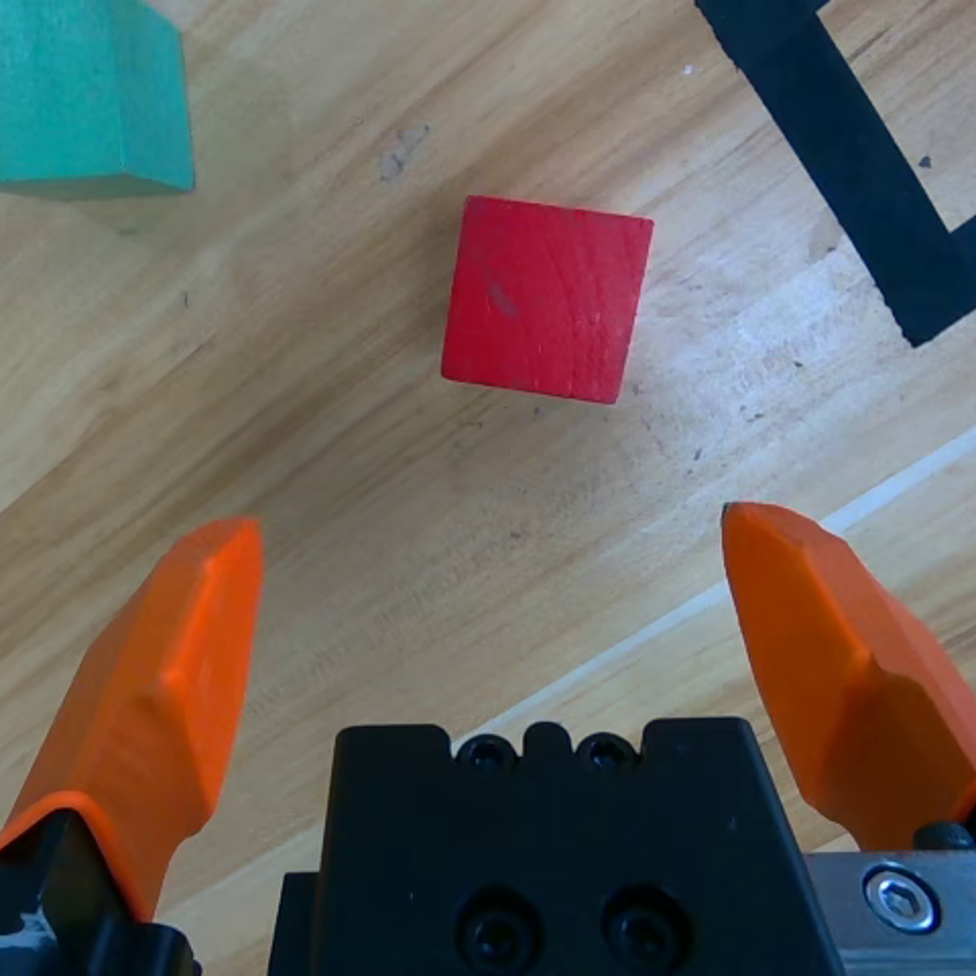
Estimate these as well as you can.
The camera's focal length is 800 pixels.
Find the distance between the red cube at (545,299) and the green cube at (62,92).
About 11.3 cm.

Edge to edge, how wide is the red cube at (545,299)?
About 4.0 cm.

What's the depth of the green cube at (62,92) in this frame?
About 17.1 cm.

